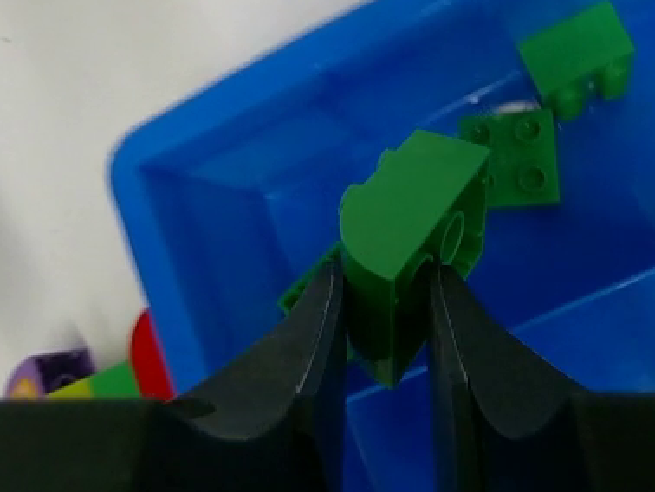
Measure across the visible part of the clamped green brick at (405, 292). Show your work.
Actual span: about 5.3 cm
Edges: (399, 379), (418, 132)
Span in the image = sqrt((418 - 399)^2 + (379 - 132)^2) = 248 px
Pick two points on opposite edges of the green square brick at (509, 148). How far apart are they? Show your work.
Actual span: about 3.0 cm
Edges: (506, 114), (515, 206)
Span in the image = sqrt((515 - 506)^2 + (206 - 114)^2) = 92 px
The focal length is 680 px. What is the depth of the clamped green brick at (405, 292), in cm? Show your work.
Depth = focal length * actual span / span in the image = 680 * 5.3 / 248 = 14.5 cm
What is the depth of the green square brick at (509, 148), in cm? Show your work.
Depth = focal length * actual span / span in the image = 680 * 3.0 / 92 = 22.2 cm
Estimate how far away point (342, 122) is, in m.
0.220
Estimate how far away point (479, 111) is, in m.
0.244
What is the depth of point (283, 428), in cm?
6.4
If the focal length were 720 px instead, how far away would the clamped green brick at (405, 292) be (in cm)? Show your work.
Depth = focal length * actual span / span in the image = 720 * 5.3 / 248 = 15.4 cm
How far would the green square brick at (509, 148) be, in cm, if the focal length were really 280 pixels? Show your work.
Depth = focal length * actual span / span in the image = 280 * 3.0 / 92 = 9.1 cm
